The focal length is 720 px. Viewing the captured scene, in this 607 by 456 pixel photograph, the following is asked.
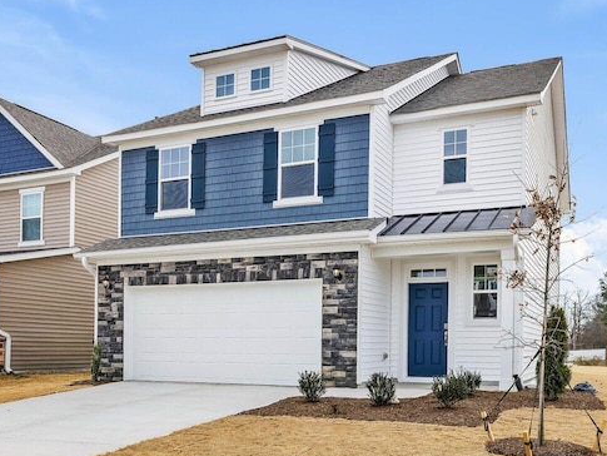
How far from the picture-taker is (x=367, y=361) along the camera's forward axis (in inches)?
558

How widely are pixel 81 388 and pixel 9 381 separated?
3.92 metres

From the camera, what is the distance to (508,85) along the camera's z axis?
51.2ft

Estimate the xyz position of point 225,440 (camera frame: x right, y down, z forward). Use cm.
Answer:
(-97, 264, 893)

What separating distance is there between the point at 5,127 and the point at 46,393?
1239cm

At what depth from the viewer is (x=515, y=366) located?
13725 mm

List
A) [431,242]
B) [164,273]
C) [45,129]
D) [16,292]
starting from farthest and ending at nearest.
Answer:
[45,129], [16,292], [164,273], [431,242]

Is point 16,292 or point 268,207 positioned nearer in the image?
point 268,207

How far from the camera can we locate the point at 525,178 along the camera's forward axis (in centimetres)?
1466

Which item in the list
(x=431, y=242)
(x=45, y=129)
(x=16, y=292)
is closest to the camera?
(x=431, y=242)

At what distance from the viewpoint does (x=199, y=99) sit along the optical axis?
19903 mm

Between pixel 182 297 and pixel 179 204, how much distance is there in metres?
2.31

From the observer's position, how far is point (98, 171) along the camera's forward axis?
900 inches

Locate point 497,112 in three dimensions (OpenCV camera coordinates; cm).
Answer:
(400, -239, 1481)

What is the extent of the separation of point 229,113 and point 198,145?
3.53ft

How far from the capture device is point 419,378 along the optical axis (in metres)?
14.9

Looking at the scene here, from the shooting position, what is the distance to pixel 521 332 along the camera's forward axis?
1360 cm

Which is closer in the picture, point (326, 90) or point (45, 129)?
point (326, 90)

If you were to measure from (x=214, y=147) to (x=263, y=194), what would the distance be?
1845mm

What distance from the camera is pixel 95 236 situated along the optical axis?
890 inches

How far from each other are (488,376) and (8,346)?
13.1 meters

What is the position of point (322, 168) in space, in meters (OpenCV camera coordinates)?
(0.40, -1.27, 15.32)
